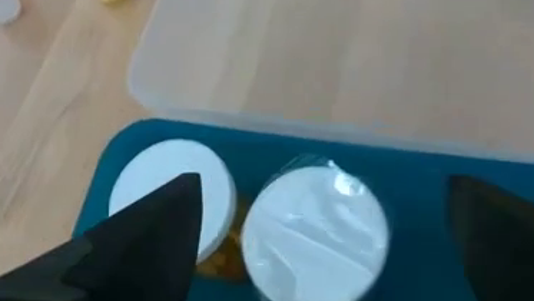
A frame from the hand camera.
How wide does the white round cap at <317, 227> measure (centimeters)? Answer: 4.4 centimeters
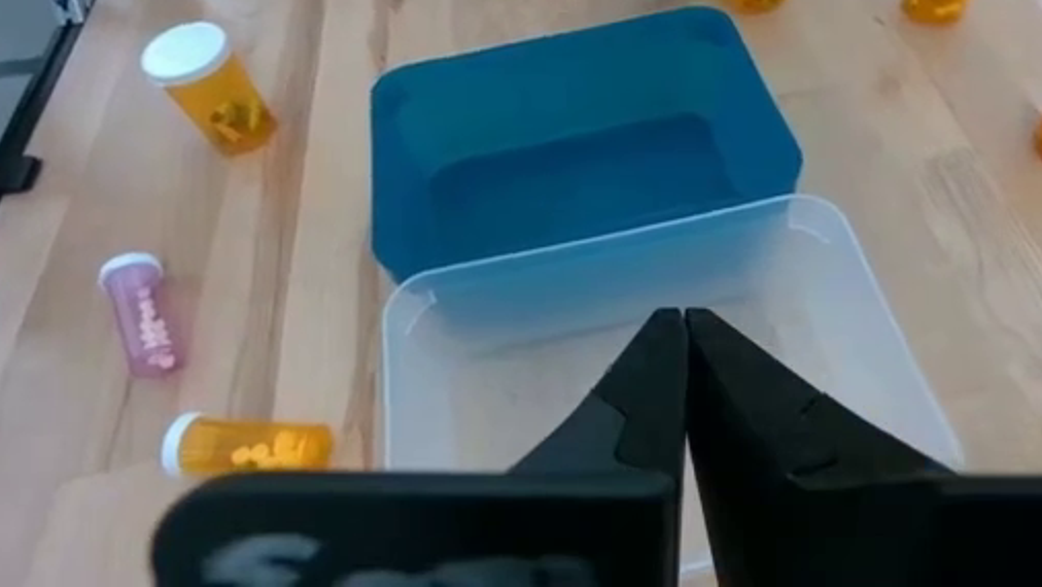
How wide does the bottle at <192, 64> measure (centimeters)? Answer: 4.1 centimeters
